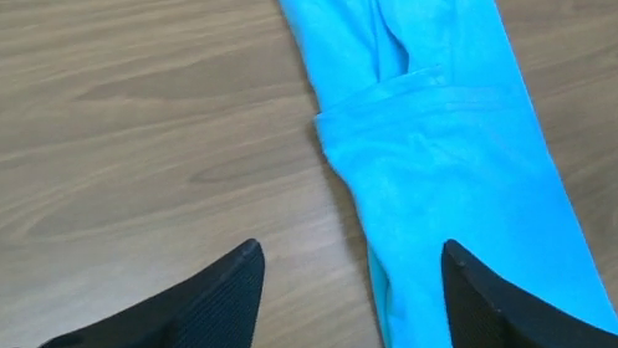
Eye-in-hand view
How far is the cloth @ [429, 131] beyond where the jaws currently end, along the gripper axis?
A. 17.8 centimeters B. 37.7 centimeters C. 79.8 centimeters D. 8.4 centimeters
A. 17.8 centimeters
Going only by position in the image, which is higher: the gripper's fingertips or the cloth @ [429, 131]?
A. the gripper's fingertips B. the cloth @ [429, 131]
B. the cloth @ [429, 131]
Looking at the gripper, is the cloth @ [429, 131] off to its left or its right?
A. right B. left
A. right
